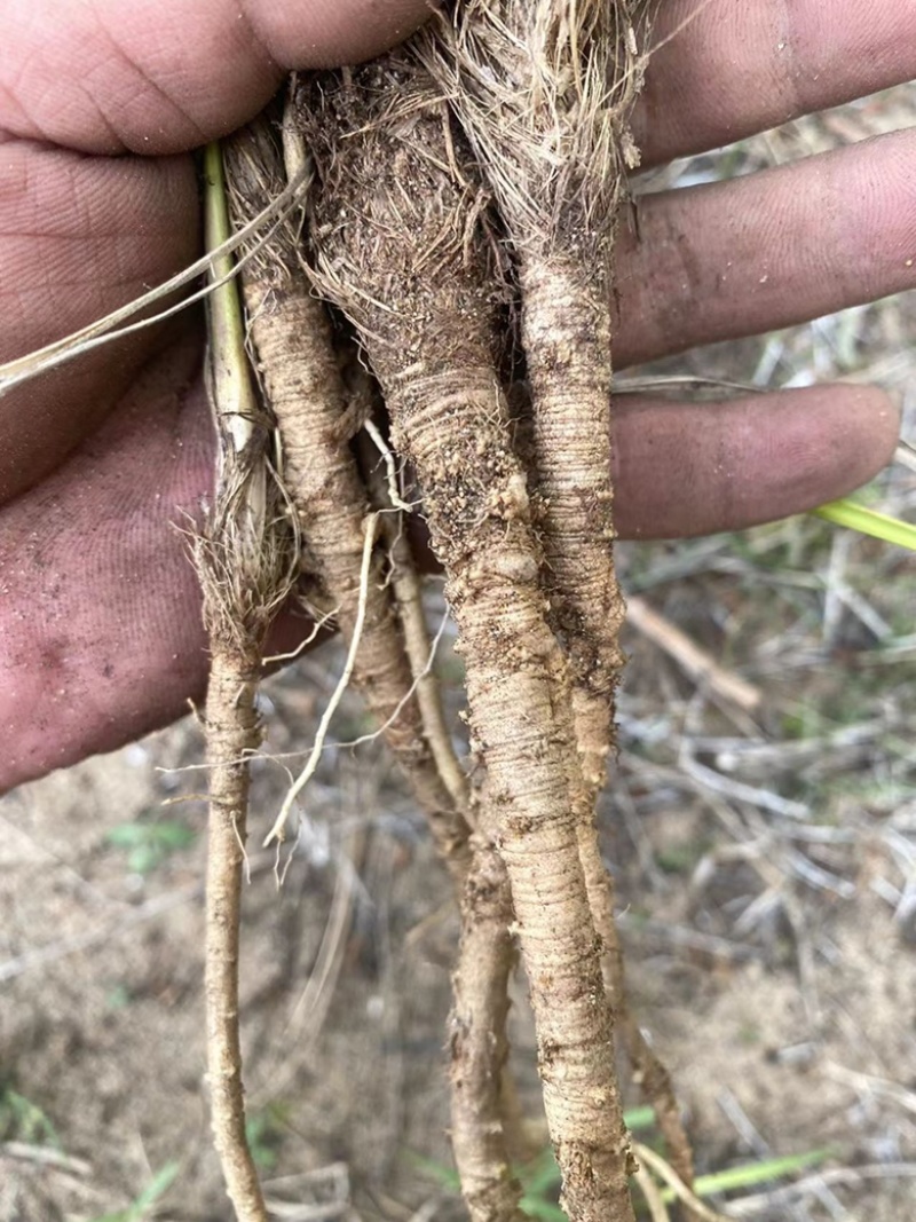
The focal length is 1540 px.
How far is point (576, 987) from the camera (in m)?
0.15
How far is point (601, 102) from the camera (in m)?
0.16
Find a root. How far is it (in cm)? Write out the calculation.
Pixel: (238, 644)
Opposite edges: (216, 152), (238, 1216)
Apparent span = sqrt((238 - 216)^2 + (1216 - 152)^2) = 1064 px
Real span: about 11.8 cm
Distance from the camera = focal length * real span / apparent span = 1540 * 11.8 / 1064 = 17.1 cm
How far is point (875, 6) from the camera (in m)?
0.17
